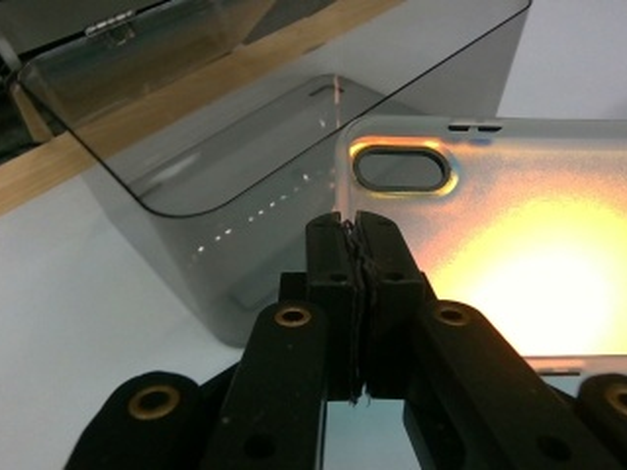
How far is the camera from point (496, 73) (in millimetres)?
235

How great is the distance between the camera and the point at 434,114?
209 mm

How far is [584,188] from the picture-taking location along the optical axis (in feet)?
0.367

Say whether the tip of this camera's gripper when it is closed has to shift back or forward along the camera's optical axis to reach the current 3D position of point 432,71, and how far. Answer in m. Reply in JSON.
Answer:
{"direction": "forward", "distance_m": 0.070}

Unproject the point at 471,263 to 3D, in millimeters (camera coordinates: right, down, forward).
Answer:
(38, 7, 103)

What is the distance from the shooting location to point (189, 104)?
0.314 meters

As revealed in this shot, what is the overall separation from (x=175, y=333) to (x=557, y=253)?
182 millimetres

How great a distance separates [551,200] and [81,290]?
240 millimetres

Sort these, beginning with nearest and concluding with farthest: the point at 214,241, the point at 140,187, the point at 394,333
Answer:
the point at 394,333 → the point at 214,241 → the point at 140,187

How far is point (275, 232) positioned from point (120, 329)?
0.117 metres

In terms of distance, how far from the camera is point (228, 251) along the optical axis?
0.156 m

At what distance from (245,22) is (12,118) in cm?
162.3

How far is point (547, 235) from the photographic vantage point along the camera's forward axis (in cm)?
10.6

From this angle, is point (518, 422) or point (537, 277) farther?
point (537, 277)

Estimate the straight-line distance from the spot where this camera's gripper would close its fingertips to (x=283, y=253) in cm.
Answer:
7.0

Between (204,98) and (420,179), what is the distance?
0.249 meters

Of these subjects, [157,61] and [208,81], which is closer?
[157,61]

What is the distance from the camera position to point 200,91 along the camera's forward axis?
1.025ft

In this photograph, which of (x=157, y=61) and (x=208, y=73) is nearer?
(x=157, y=61)

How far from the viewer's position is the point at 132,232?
8.32 inches

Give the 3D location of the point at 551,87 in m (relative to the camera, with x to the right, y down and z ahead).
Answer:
(0.190, -0.118, 0.341)

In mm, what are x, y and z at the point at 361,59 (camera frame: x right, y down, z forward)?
(41, -150, 364)

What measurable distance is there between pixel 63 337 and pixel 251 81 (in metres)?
0.228

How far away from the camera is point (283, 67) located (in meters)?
0.351

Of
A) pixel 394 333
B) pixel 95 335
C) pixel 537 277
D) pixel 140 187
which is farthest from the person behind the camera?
pixel 140 187

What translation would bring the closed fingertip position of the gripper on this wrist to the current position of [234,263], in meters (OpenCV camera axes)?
(-0.038, 0.003, 0.049)

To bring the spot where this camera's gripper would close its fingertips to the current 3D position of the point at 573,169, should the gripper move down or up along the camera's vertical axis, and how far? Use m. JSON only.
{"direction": "up", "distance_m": 0.025}
